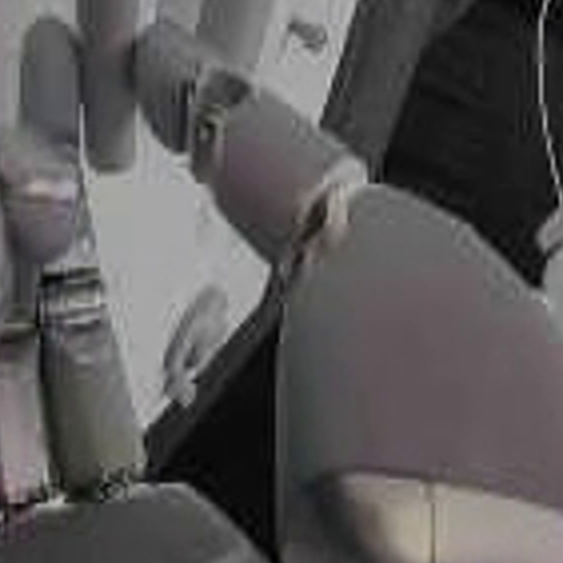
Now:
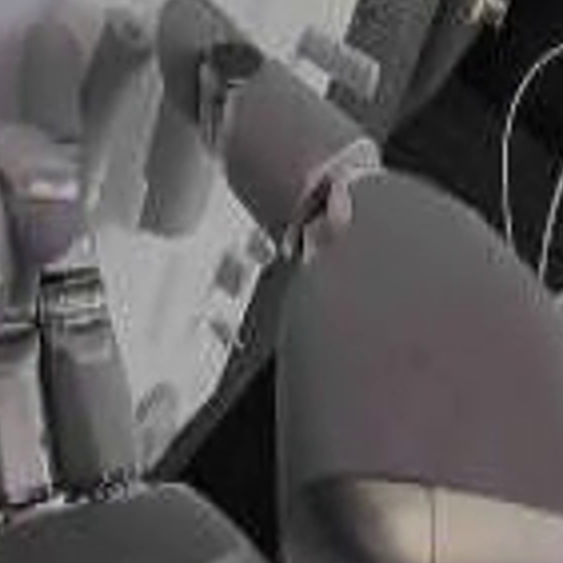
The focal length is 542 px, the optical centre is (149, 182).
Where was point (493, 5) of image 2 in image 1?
out of view
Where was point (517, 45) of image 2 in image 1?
out of view
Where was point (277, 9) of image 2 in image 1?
out of view
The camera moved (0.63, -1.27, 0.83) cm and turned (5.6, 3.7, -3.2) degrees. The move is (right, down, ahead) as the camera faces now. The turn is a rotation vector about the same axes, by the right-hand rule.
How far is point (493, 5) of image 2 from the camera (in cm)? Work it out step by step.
In image 1: out of view, so can't triangulate
Depth by eye ~ 150.9 cm
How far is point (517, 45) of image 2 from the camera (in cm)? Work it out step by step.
In image 1: out of view, so can't triangulate
Depth by eye ~ 216.2 cm
